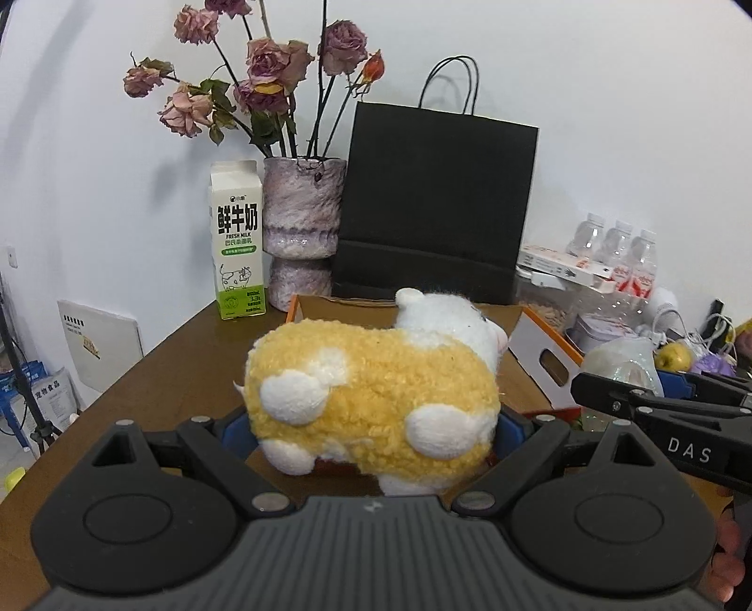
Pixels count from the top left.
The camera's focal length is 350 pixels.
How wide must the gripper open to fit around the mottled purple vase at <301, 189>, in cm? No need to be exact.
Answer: about 11 centimetres
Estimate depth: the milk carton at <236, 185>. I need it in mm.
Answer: about 438 millimetres
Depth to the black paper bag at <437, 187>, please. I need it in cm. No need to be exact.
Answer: about 44 centimetres
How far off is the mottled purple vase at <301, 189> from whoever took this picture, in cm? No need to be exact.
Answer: about 46 centimetres
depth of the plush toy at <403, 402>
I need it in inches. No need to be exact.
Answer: about 4 inches
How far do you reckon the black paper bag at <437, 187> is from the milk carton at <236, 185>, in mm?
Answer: about 276 millimetres
